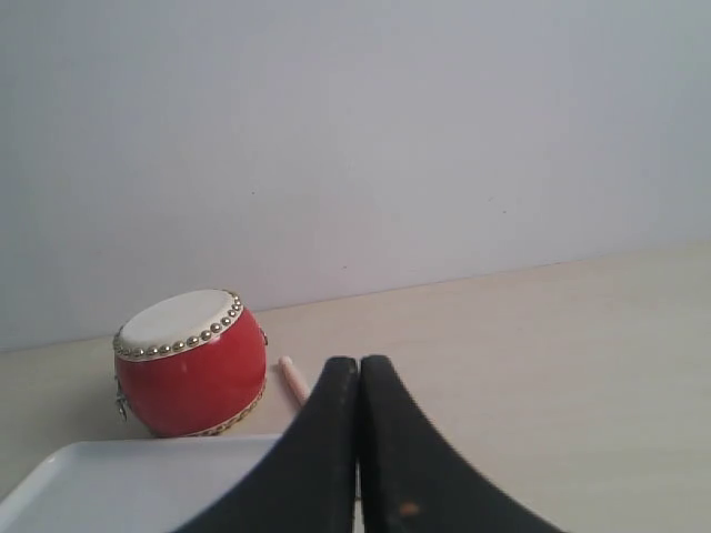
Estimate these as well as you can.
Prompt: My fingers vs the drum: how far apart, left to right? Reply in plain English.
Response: The arm's lateral step to align the jaws with the drum is 14.5 centimeters left.

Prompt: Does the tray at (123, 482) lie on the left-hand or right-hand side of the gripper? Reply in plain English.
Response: Measured against the claw, the tray lies left.

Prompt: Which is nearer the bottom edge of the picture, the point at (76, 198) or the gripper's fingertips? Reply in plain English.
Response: The gripper's fingertips are closer to the bottom edge than the point at (76, 198).

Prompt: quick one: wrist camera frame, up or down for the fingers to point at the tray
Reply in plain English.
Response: Judging by the wrist camera, the tool tip reaches alignment with the tray by moving down.

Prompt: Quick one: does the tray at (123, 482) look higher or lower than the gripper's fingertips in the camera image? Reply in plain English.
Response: In the camera image, the tray at (123, 482) appears lower than the gripper's fingertips.

